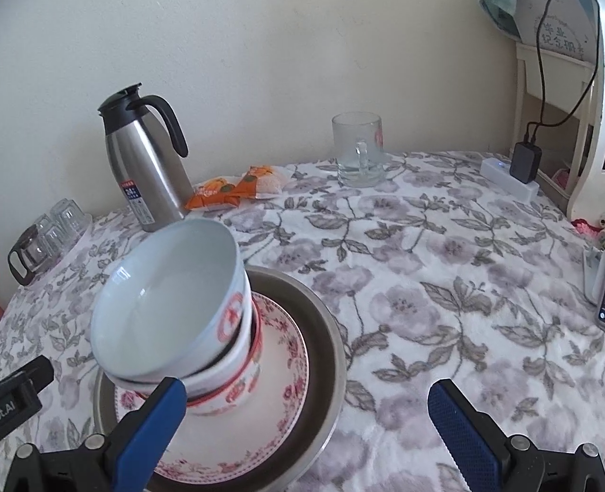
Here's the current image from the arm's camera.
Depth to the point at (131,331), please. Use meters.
0.163
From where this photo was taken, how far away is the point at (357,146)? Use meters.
0.420
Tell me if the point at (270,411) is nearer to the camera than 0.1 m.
no
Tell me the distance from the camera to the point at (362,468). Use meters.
0.173
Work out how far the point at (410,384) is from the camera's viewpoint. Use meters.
0.221
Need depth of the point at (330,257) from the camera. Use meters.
0.361
